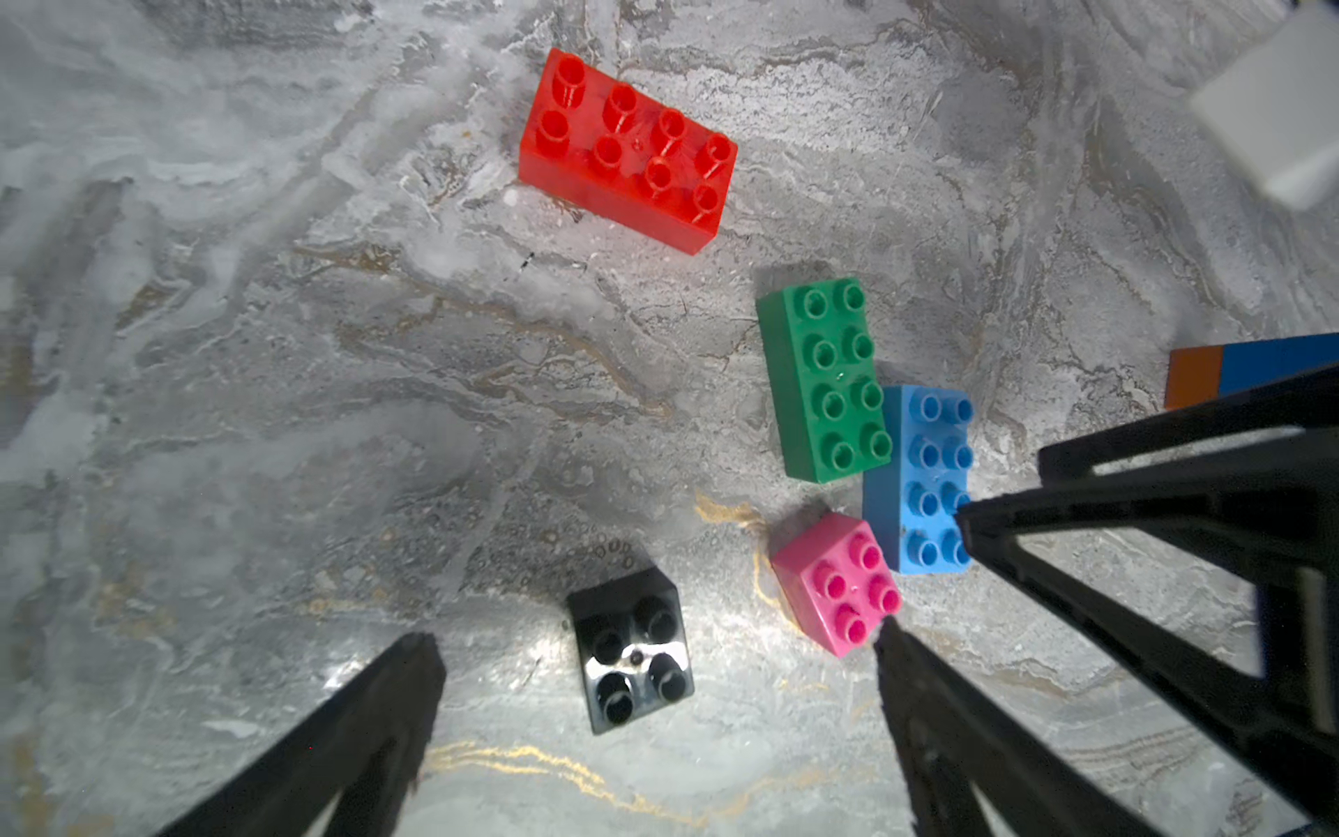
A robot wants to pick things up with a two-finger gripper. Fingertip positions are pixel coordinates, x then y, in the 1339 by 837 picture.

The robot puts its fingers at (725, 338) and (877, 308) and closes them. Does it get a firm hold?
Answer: Yes

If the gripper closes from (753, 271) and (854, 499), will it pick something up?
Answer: No

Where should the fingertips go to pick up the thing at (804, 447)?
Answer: [[729, 425], [886, 327]]

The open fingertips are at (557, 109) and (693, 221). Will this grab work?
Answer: No

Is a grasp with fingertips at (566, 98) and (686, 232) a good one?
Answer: No

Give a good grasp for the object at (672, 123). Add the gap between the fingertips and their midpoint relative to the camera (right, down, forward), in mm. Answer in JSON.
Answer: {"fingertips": [[605, 248], [649, 91]], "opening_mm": 54, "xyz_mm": [-10, -71, 155]}

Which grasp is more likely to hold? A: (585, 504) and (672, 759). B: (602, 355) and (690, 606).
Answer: A

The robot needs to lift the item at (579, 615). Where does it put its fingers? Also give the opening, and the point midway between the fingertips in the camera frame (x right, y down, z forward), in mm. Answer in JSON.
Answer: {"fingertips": [[536, 666], [703, 608]], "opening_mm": 54, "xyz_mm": [-11, 70, 147]}

